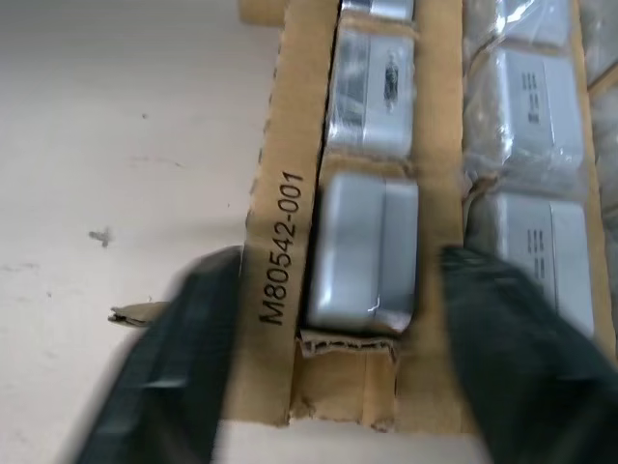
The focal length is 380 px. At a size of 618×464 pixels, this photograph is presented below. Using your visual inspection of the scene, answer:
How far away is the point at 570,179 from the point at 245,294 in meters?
0.094

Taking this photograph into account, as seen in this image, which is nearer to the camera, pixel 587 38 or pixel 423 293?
pixel 423 293

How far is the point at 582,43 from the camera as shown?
12.6 centimetres

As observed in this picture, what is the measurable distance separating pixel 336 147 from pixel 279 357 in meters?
0.059

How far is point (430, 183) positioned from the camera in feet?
0.362

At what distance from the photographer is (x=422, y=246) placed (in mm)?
105

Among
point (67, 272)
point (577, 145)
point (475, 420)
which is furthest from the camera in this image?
point (67, 272)

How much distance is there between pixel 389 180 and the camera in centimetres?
10.5

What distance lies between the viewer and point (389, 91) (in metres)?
0.112

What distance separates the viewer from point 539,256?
3.87 inches

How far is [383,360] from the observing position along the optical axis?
0.318 ft

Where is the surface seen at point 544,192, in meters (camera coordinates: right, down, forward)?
(0.068, -0.011, 0.106)

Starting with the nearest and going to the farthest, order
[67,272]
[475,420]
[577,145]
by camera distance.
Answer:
1. [475,420]
2. [577,145]
3. [67,272]

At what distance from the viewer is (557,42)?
0.116 meters

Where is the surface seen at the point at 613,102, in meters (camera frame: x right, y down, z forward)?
(0.098, -0.040, 0.119)

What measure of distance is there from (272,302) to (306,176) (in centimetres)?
3.7

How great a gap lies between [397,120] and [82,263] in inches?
4.52

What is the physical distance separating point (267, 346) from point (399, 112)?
0.243 ft

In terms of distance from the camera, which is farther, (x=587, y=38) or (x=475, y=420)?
(x=587, y=38)

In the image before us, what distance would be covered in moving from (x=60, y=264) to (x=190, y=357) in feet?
0.311

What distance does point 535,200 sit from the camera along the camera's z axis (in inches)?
4.01

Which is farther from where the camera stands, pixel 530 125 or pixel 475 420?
pixel 530 125

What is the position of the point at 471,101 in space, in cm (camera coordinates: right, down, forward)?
(5.3, -4.1, 11.9)
